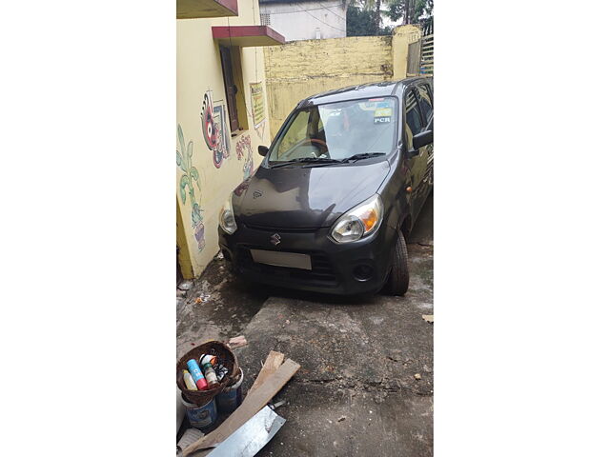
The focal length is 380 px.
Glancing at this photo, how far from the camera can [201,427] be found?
2.11 metres

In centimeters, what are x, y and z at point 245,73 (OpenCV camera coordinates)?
(-101, -263, 637)

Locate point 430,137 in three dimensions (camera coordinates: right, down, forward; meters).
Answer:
(1.25, -0.91, 3.74)

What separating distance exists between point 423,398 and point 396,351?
17.7 inches

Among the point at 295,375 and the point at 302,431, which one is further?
the point at 295,375

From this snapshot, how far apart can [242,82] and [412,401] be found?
18.1 feet

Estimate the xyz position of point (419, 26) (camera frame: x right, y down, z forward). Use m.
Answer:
(3.51, -6.19, 11.46)

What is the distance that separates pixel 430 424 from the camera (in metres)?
2.09

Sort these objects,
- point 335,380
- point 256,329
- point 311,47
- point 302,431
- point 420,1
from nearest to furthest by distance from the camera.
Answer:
point 302,431 → point 335,380 → point 256,329 → point 311,47 → point 420,1

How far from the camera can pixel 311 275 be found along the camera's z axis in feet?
10.5

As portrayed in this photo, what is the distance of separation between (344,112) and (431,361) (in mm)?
2738

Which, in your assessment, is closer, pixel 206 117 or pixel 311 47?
pixel 206 117

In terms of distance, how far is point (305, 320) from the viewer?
3139mm

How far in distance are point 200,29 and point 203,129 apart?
4.02 ft

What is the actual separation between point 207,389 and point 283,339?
34.6 inches

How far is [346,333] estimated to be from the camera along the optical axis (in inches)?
114

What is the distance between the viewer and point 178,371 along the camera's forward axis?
2.20 meters

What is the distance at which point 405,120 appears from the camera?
3965mm

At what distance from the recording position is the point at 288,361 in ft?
8.36

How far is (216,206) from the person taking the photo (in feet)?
15.9

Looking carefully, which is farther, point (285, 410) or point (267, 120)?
point (267, 120)

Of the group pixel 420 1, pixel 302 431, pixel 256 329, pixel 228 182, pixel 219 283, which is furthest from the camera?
pixel 420 1

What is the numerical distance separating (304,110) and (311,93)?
305 inches
